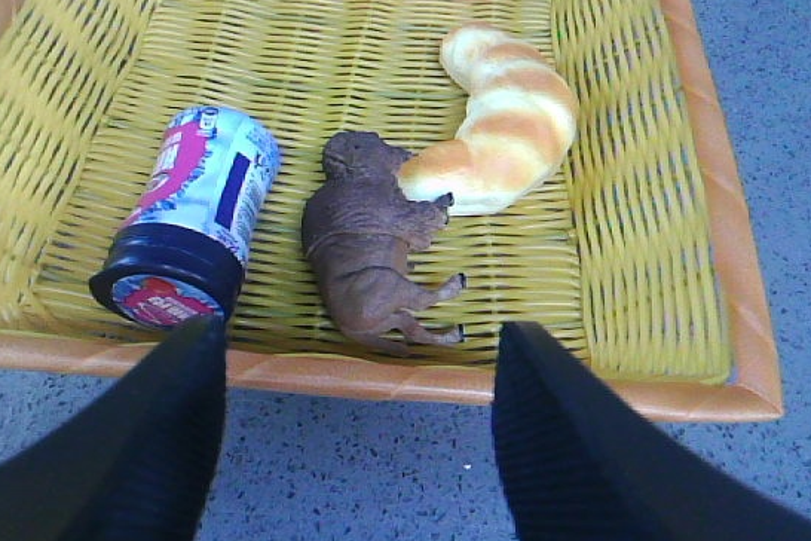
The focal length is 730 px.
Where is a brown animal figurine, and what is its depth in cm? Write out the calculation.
Location: (375, 248)
Edges: (363, 133), (399, 352)
Size in pixels = sqrt((399 - 363)^2 + (352 - 133)^2) = 222 px
True size: about 8.9 cm
Depth = focal length * true size / size in pixels = 730 * 8.9 / 222 = 29.3 cm
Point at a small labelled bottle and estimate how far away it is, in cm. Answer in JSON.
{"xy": [189, 228], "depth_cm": 25.1}
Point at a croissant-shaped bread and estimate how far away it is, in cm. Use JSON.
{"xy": [499, 122], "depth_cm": 30.6}
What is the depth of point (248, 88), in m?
0.358
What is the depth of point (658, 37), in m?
0.322
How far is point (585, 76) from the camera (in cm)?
35.6
